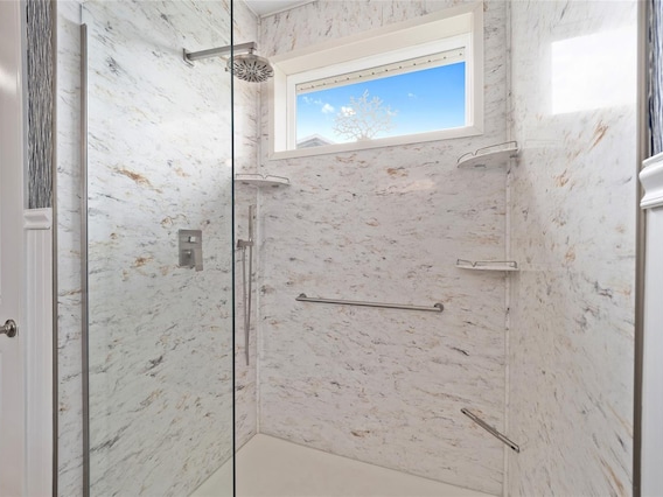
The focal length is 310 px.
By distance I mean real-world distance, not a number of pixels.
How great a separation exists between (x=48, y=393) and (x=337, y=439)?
1356 millimetres

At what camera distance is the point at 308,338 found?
6.03 ft

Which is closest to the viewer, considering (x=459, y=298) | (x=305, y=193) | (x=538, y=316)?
(x=538, y=316)

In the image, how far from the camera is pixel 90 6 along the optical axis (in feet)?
3.56

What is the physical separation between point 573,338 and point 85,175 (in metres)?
1.55

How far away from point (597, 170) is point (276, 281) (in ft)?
5.30

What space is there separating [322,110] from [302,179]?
0.48 metres

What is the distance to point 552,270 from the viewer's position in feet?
3.00

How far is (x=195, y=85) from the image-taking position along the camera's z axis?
109 centimetres

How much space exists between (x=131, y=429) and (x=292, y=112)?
72.5 inches

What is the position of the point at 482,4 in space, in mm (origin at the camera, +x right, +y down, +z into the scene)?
(722, -1163, 1441)

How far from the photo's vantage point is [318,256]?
1822 mm

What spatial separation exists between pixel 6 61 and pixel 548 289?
1984 millimetres

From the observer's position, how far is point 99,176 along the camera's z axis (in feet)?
3.59

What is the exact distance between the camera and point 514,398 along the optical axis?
1.34 metres

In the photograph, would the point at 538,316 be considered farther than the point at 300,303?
No

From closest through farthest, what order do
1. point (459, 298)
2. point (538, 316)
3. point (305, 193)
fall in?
1. point (538, 316)
2. point (459, 298)
3. point (305, 193)

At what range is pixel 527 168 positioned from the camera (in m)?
1.18

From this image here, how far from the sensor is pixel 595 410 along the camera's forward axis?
646 millimetres

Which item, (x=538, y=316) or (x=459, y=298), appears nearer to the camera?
(x=538, y=316)

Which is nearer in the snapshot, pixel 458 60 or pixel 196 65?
pixel 196 65

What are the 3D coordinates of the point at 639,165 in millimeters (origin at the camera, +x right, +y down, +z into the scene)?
(521, -141, 503)

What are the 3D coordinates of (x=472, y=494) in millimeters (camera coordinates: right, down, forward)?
(686, 1192, 1472)
